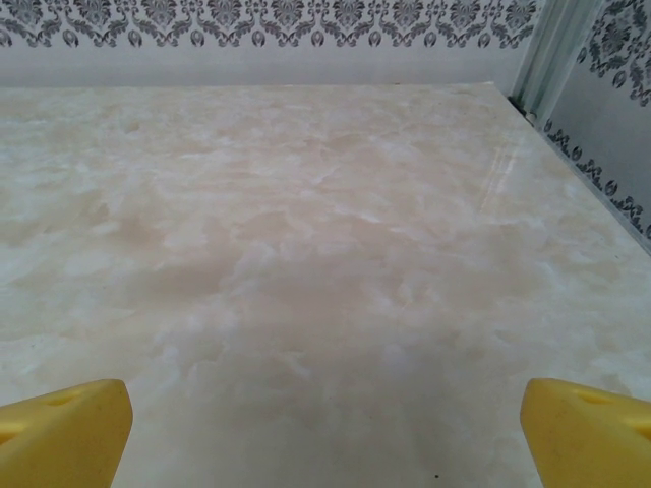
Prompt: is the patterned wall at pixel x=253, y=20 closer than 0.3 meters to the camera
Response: no

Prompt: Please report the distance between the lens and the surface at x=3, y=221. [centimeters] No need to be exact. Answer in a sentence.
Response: Seen from the camera, the surface at x=3, y=221 lies at a depth of 26 centimeters.

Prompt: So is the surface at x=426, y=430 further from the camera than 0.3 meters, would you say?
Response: no

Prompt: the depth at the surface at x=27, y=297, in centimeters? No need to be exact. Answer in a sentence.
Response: The estimated depth of the surface at x=27, y=297 from the camera is 22 centimeters.

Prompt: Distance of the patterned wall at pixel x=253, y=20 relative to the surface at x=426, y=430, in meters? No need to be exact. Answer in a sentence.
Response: The segment joining the surface at x=426, y=430 and the patterned wall at pixel x=253, y=20 has a length of 0.39 meters.

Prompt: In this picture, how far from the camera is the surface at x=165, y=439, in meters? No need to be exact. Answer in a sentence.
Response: The surface at x=165, y=439 has a depth from the camera of 0.17 meters.

